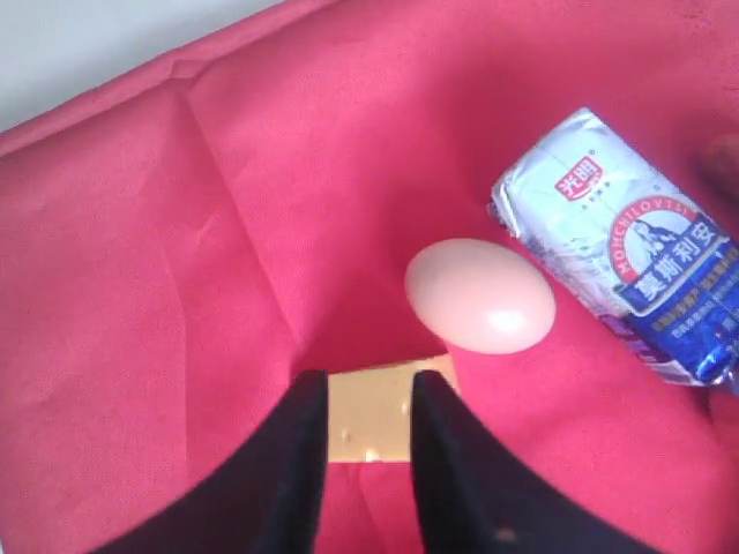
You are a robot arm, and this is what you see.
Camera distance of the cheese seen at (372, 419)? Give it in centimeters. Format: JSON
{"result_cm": 21.1}

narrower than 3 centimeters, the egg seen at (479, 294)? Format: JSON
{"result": false}

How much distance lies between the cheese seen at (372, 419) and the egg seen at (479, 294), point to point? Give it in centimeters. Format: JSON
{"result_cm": 6.1}

